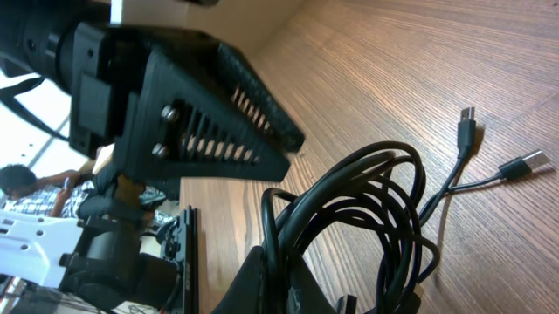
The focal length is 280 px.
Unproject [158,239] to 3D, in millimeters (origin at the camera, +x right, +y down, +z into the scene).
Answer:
(-213, 150, 509)

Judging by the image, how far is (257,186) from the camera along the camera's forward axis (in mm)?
442

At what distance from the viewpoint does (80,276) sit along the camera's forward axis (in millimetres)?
297

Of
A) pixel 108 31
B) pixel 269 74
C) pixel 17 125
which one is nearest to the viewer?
pixel 108 31

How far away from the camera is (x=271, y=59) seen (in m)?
0.667

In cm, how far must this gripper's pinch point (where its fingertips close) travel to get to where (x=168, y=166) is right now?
7.6

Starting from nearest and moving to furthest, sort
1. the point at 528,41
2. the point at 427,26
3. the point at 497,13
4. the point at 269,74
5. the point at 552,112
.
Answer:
the point at 552,112, the point at 528,41, the point at 497,13, the point at 427,26, the point at 269,74

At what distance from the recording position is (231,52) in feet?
0.551

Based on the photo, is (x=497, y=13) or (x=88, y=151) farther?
(x=497, y=13)

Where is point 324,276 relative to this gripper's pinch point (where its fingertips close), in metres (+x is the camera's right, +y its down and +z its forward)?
(0.049, 0.087, 0.191)

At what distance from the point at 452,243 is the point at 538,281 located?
0.053 m

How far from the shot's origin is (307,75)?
519 millimetres

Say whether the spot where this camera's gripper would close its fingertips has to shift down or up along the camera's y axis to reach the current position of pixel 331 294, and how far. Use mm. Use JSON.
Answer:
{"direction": "down", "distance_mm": 98}

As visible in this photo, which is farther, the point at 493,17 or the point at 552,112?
the point at 493,17

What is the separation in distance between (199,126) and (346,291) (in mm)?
217

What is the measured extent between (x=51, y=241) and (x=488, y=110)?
1.523 ft

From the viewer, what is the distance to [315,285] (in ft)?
0.216

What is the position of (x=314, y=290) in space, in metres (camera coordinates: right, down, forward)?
(0.008, 0.030, 0.064)

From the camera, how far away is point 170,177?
14.3 cm

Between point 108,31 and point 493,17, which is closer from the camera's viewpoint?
point 108,31

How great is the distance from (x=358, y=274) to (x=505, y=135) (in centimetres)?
17.7

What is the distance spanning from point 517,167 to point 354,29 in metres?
0.368

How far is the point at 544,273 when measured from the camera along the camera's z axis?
0.183 meters

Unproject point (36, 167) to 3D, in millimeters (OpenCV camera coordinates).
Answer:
(-1956, 94, 2281)

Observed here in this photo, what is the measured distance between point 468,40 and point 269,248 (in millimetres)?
361

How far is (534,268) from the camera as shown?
18.7cm

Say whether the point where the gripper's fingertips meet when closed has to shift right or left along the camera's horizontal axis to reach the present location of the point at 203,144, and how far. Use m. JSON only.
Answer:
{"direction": "left", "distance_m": 0.035}
